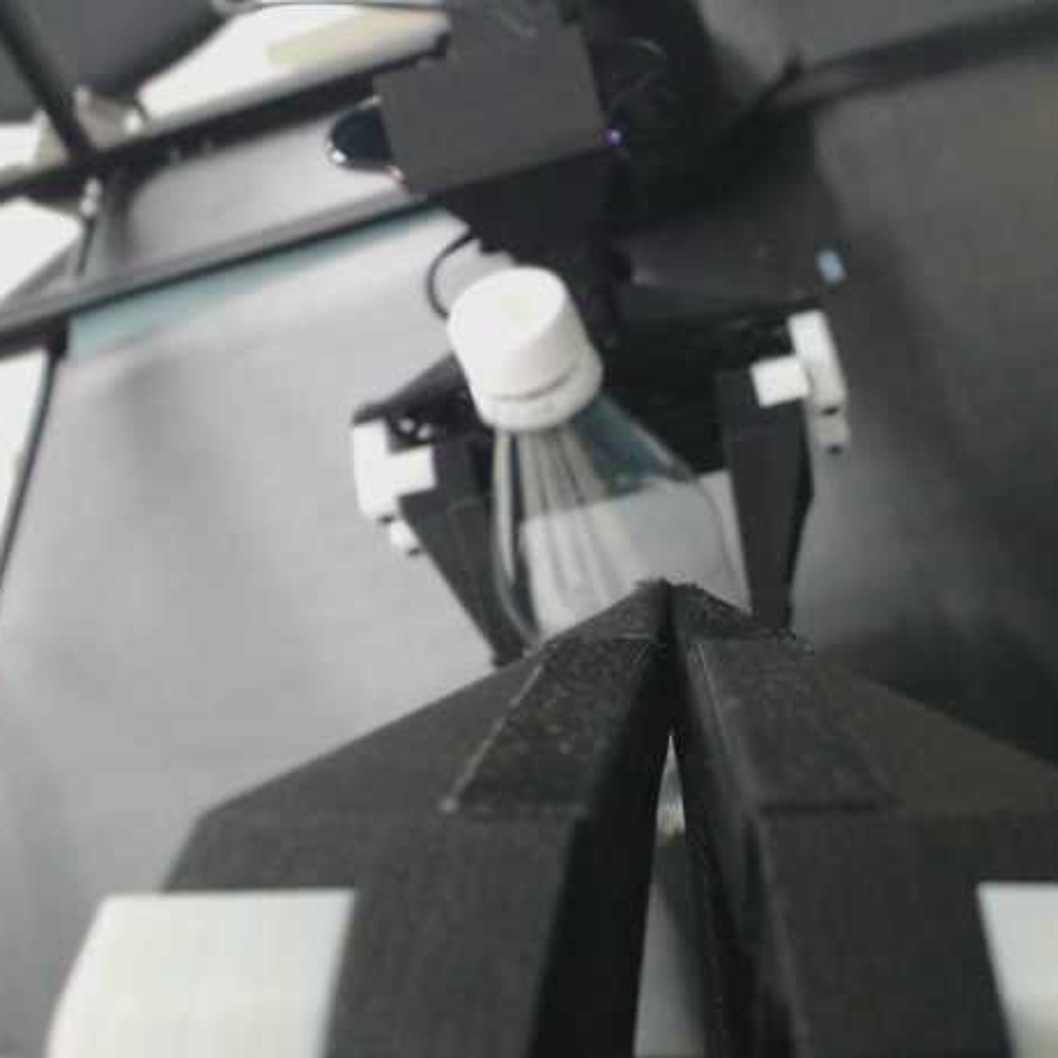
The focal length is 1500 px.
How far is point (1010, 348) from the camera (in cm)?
61.5
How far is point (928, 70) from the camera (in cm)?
76.8
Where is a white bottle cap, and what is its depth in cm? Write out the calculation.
Location: (516, 332)
Opposite edges: (495, 275), (554, 425)
Apparent span = √((554 - 495)² + (425 - 275)²) = 161 px
Real span ≈ 4.2 cm
Depth = focal length · real span / apparent span = 1500 · 4.2 / 161 = 39.1 cm
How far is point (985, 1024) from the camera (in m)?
0.08
